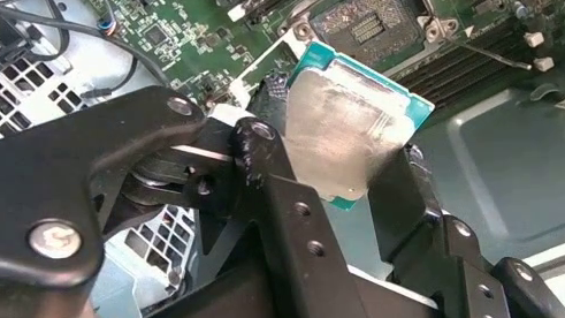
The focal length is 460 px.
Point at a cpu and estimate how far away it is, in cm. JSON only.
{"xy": [344, 136], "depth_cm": 14.6}
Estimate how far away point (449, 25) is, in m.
0.297
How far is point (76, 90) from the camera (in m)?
0.336
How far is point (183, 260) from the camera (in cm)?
35.8
